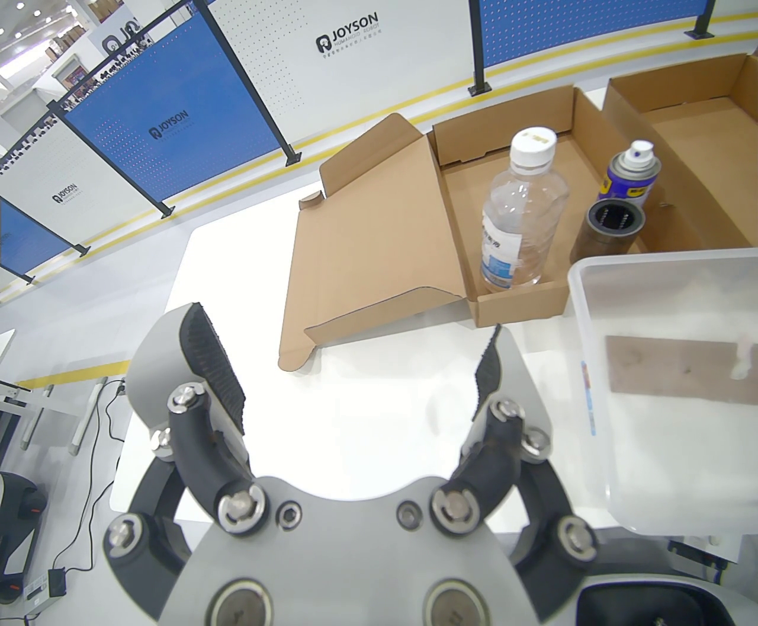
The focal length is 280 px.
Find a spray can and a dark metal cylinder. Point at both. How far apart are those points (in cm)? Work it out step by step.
Spray can: at (632, 170), depth ≈ 24.9 cm
Dark metal cylinder: at (612, 224), depth ≈ 27.4 cm
Gap in the image plane ≈ 4.5 cm
Depth gap = 27.4 - 24.9 = 2.5 cm
Distance = √(gap in the image plane² + depth gap²) = √(4.5² + 2.5²) = 5.1 cm
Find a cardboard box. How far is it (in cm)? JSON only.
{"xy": [391, 246], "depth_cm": 38.0}
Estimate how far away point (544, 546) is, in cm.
6.5
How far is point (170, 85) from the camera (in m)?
1.87
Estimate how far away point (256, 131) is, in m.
2.21
